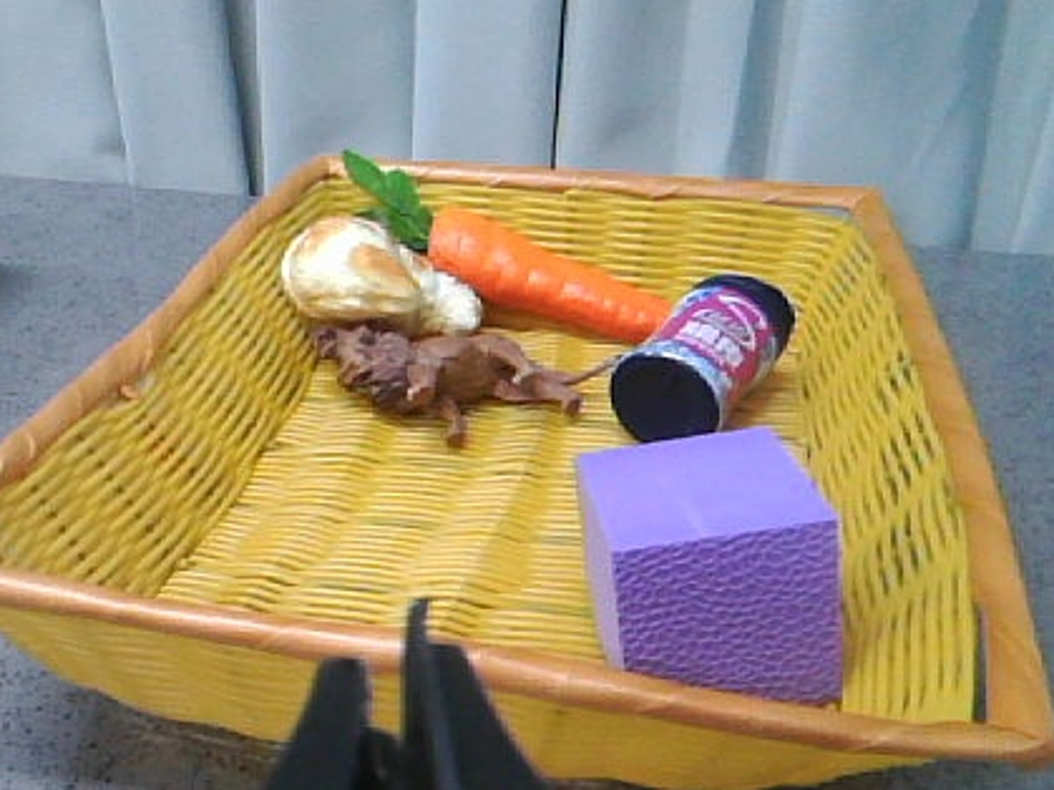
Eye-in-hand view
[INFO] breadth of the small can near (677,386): 41 mm.
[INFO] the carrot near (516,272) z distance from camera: 585 mm.
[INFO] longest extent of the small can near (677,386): 88 mm.
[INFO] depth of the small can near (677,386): 486 mm.
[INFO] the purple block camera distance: 327 mm.
